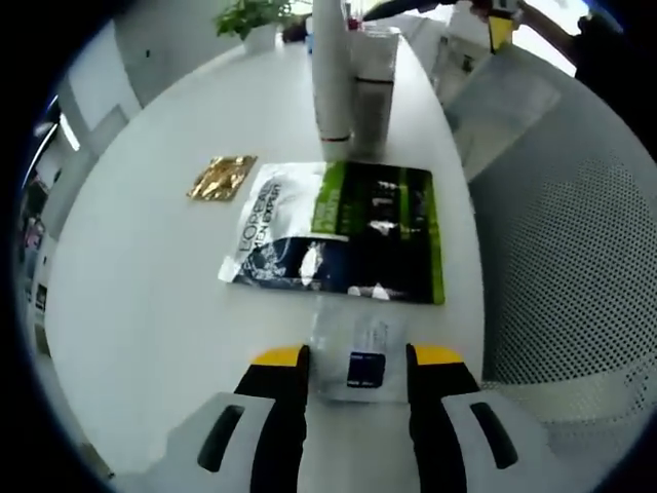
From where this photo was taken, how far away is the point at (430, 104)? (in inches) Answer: 9.8 inches.
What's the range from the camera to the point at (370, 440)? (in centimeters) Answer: 9.6 centimeters.
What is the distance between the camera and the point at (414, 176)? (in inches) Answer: 7.0 inches.
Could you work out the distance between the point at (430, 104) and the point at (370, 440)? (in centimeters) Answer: 38.2 centimeters.
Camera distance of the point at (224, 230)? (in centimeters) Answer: 15.9 centimeters.
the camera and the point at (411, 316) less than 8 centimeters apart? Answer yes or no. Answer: No.
